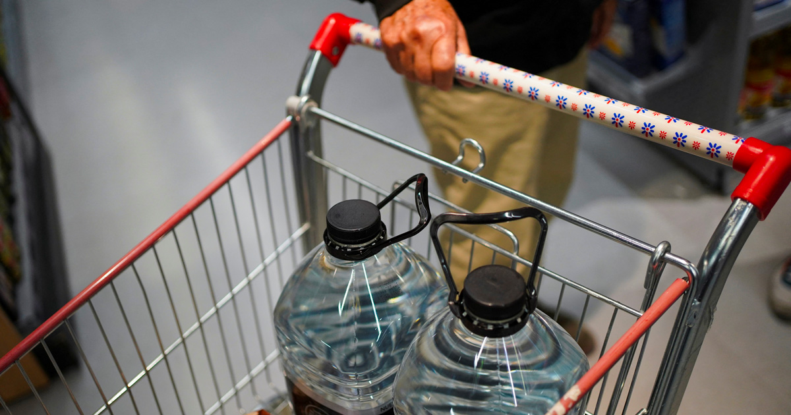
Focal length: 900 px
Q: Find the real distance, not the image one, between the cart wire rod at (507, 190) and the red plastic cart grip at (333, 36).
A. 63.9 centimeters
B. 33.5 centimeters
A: B. 33.5 centimeters
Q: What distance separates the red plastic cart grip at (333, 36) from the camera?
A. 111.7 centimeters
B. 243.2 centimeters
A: A. 111.7 centimeters
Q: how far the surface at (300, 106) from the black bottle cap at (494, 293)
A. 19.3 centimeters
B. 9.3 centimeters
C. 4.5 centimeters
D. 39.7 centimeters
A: D. 39.7 centimeters
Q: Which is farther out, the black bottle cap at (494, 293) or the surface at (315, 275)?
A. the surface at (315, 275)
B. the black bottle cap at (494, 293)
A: A. the surface at (315, 275)
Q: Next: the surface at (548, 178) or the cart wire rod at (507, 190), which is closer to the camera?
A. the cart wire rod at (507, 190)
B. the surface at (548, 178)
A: A. the cart wire rod at (507, 190)
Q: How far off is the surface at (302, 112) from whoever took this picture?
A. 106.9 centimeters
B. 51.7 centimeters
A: A. 106.9 centimeters
